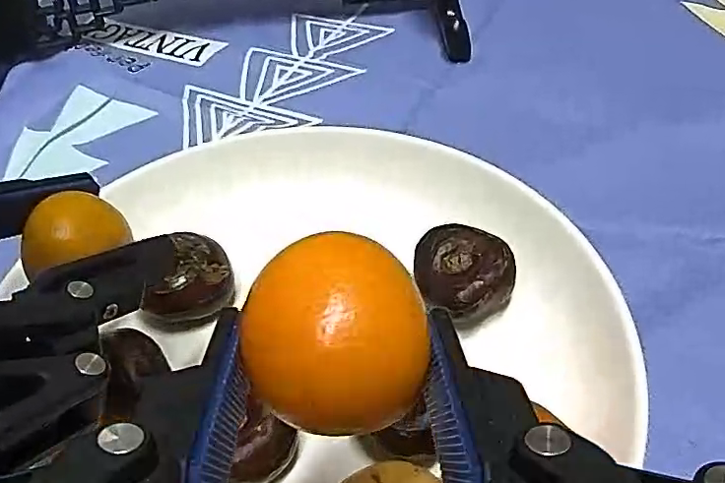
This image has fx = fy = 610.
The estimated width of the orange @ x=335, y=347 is 1.4 in.
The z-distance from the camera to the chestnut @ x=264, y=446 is 7.2 in.
